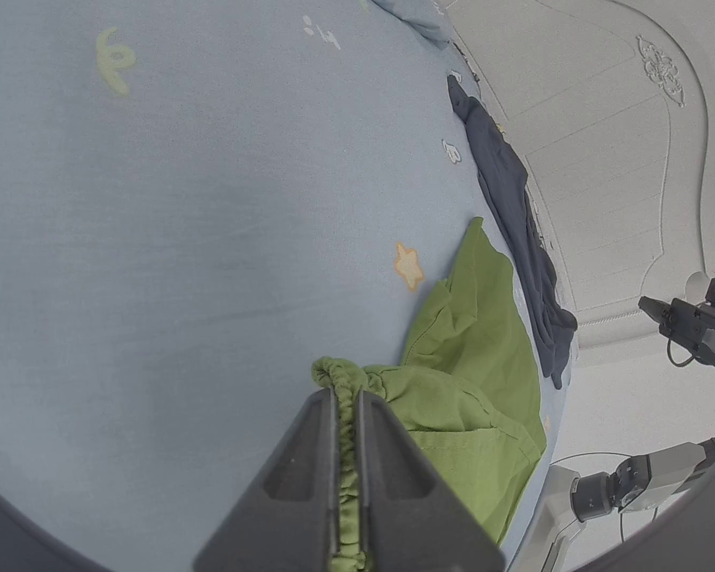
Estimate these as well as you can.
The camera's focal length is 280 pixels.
Would you say the spot at x=298, y=175 is behind the spot at x=470, y=123, depth-wise, from the camera's view?
(A) Yes
(B) No
Answer: (B) No
distance camera the spot at x=105, y=312
(A) 7.7 cm
(B) 3.0 cm
(C) 4.8 cm
(D) 12.4 cm
Answer: (A) 7.7 cm
Depth estimate for the spot at x=167, y=280, please.
(A) 17.8 cm
(B) 9.5 cm
Answer: (B) 9.5 cm
Give me the range from the camera to the spot at x=238, y=286.
(A) 5.9 cm
(B) 22.7 cm
(C) 11.6 cm
Answer: (C) 11.6 cm
How far into the scene is the spot at x=212, y=273, counting from the camera?
(A) 2.3 cm
(B) 4.9 cm
(C) 10.9 cm
(D) 1.0 cm
Answer: (C) 10.9 cm
what depth is the spot at x=160, y=252 at
(A) 13.4 cm
(B) 9.5 cm
Answer: (B) 9.5 cm
Give an estimate of the distance between the spot at x=105, y=312 and the spot at x=470, y=123.
(A) 55.3 cm
(B) 37.7 cm
Answer: (A) 55.3 cm
